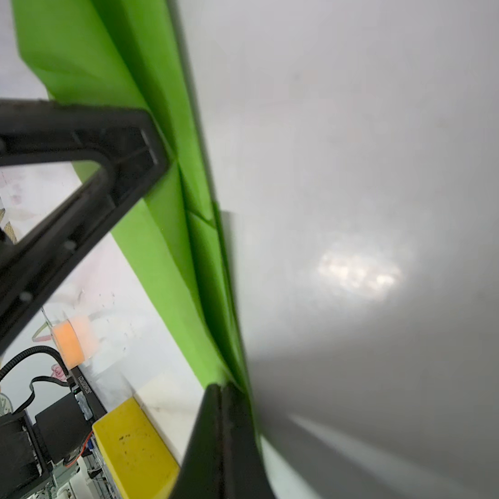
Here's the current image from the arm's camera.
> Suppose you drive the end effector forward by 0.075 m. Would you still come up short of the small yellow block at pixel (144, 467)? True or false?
False
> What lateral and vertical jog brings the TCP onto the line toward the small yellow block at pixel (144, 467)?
Left by 0.043 m; down by 0.110 m
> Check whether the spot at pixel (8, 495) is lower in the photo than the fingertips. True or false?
True
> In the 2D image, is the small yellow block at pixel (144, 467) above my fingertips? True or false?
False
